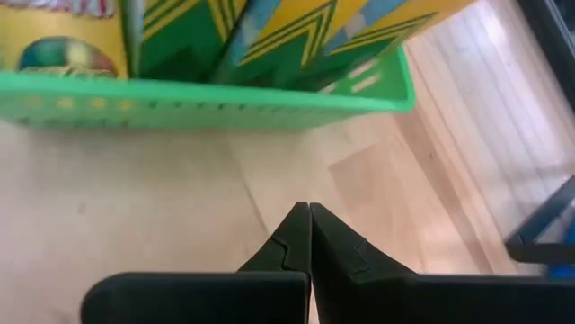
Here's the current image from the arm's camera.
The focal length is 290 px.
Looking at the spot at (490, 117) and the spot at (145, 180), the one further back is the spot at (490, 117).
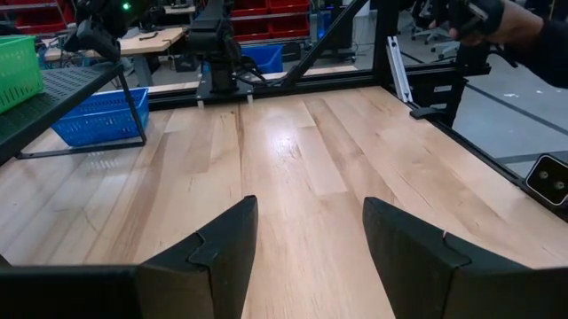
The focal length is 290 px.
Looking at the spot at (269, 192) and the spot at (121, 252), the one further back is the spot at (269, 192).
